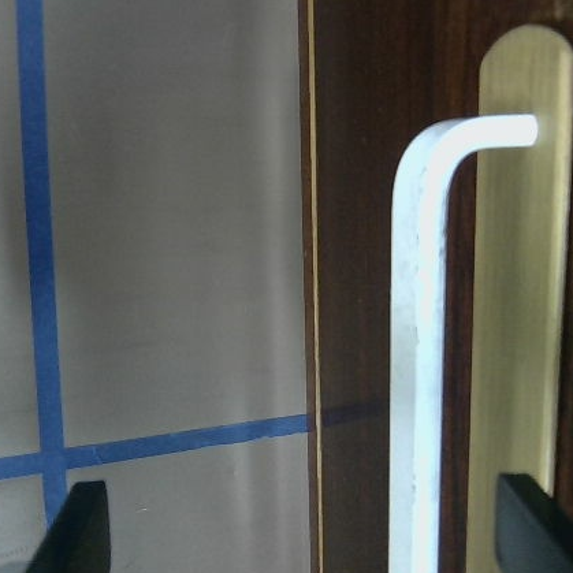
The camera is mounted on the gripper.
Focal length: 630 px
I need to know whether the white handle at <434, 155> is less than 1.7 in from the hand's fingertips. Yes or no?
no
